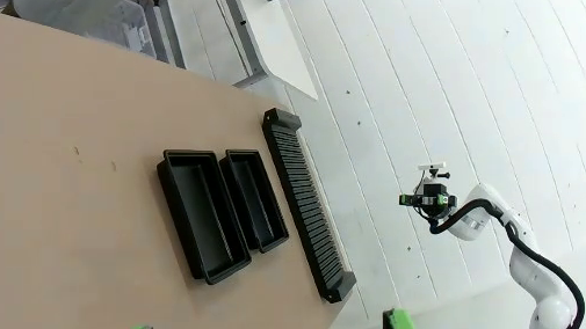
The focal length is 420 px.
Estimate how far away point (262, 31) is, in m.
1.335
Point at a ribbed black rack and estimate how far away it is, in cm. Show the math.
Position in the image: (335, 282)
Edges: (275, 109), (341, 299)
Size in the image = √((341 - 275)² + (299 - 109)²) = 201 px
Real size ≈ 47.4 cm
Distance from the camera = focal length · real size / size in the image = 420 · 47.4 / 201 = 99.0 cm
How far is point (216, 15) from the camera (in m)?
2.436
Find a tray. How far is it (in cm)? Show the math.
Position in the image: (199, 200)
Edges: (181, 150), (225, 277)
Size in the image = √((225 - 181)² + (277 - 150)²) = 134 px
Real size ≈ 19.1 cm
Distance from the camera = focal length · real size / size in the image = 420 · 19.1 / 134 = 59.9 cm
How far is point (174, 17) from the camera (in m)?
2.556
